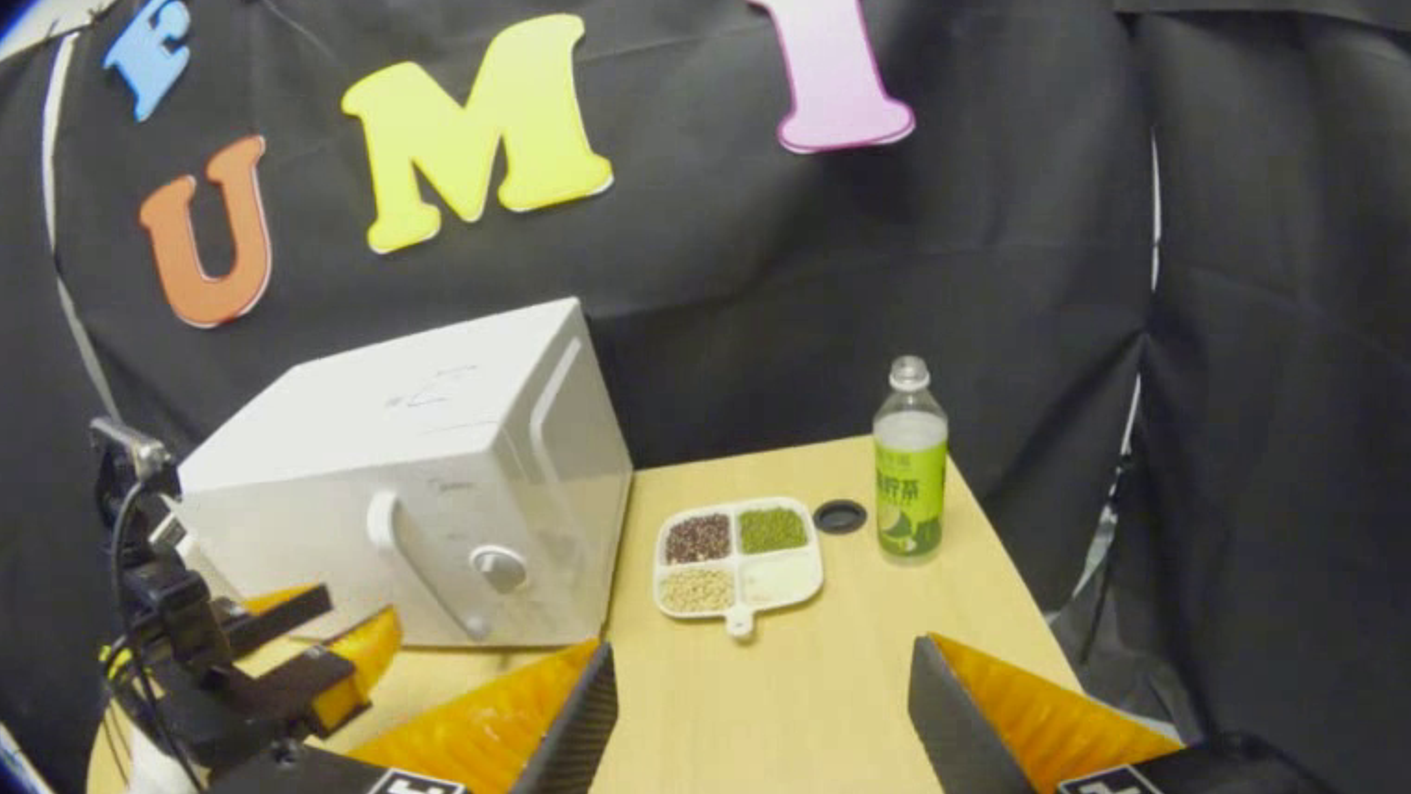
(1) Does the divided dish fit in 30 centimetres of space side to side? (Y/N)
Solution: Y.
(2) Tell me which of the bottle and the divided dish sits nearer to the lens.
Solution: bottle
